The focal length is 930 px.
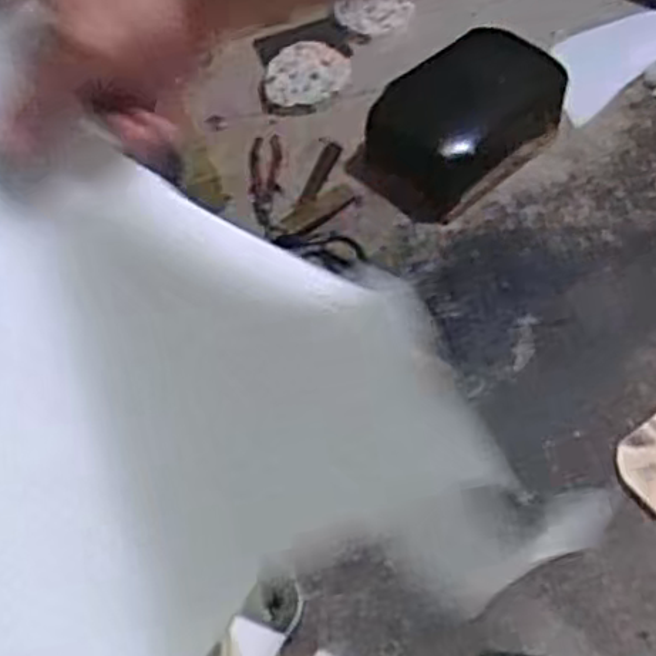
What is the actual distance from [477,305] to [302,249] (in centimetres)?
30.2

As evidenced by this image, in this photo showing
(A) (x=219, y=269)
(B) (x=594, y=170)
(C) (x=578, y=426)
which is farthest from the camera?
(B) (x=594, y=170)

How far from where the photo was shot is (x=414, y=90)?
1607 mm

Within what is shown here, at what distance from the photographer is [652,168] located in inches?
64.39

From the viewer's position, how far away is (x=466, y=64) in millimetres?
1614

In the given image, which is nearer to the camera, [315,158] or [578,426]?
[578,426]

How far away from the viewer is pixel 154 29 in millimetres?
409

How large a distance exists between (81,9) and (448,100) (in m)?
1.294

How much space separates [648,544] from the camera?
1.216 m

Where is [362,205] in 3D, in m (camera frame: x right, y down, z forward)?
(0.060, -0.215, 1.590)

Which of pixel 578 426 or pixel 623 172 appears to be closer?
pixel 578 426

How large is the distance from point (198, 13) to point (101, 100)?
6.0cm

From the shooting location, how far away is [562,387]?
1378 mm

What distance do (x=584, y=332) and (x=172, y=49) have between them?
3.680 feet

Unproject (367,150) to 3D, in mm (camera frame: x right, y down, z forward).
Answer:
(71, -316, 1607)

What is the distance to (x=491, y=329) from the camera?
4.653 ft

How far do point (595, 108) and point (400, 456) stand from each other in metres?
1.436

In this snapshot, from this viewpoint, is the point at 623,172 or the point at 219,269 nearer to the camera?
the point at 219,269

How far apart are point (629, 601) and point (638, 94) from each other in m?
0.976

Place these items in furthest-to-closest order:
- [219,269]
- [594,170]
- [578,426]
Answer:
[594,170], [578,426], [219,269]

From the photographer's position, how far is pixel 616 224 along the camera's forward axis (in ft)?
5.095

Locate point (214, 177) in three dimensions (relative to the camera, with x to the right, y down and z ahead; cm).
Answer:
(-19.8, -26.7, 160.8)

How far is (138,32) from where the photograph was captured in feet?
1.324
